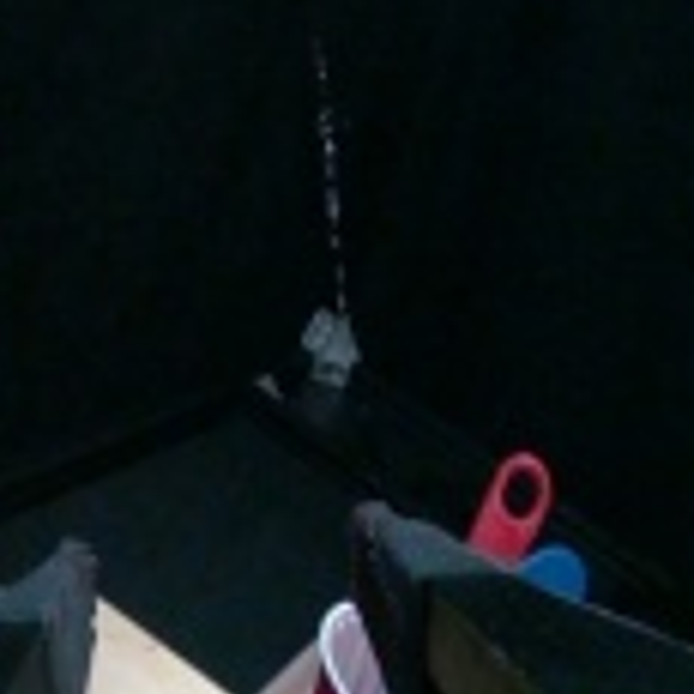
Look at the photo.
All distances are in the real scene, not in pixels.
Let me check the distance from the point at x=123, y=171 to the point at x=45, y=479. Roughly is fine. 139 millimetres
what is distance of the point at x=347, y=491 to the camera
Roughly is fine. 682 millimetres
How far does the point at x=606, y=522 lie from the point of view of this shot? Roughly is fine. 781 millimetres
What is the distance between the camera and the point at x=648, y=690? Roughly is fine. 90 millimetres
Which one is farther, camera-wise: the point at x=123, y=171 or the point at x=648, y=401? the point at x=648, y=401
which one closer to camera, the point at x=45, y=479 or the point at x=690, y=105? the point at x=45, y=479
